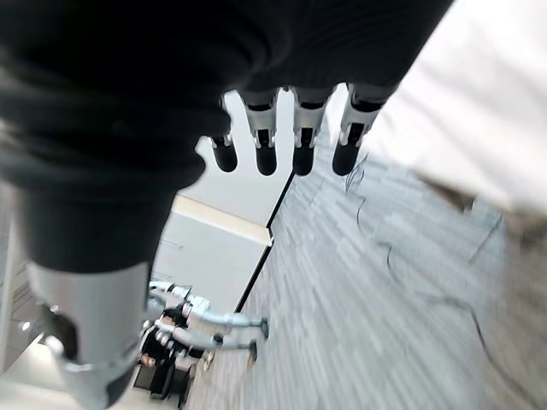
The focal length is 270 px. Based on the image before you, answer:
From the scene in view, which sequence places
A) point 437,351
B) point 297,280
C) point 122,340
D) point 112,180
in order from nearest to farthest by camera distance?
point 112,180 → point 122,340 → point 437,351 → point 297,280

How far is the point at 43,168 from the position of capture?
5.3 cm

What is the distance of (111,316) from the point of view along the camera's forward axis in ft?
0.243

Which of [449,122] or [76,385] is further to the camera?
[449,122]

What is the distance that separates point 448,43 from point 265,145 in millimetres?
157

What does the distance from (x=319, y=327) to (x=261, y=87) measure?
1274mm

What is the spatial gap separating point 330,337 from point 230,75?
1.210m

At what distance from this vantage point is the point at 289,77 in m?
0.084

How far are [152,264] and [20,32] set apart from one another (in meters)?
0.057

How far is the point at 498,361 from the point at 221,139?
2.419ft

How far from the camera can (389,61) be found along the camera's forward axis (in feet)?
0.256

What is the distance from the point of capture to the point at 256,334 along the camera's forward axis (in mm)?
1890

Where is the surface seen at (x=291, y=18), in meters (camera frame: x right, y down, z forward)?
(0.007, -0.045, 0.061)

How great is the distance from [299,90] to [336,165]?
0.218 feet

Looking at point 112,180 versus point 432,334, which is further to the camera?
point 432,334

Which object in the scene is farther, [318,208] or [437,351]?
[318,208]

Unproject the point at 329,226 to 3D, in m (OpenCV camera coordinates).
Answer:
(0.371, 0.045, 1.470)

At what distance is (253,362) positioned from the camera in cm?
179.4

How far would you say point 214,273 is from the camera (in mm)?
2394

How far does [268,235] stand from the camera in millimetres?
2447

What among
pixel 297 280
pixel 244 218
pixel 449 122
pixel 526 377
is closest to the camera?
pixel 449 122

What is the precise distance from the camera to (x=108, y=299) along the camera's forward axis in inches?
2.79

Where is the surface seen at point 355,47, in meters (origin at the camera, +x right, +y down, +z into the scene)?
(0.025, -0.046, 0.073)
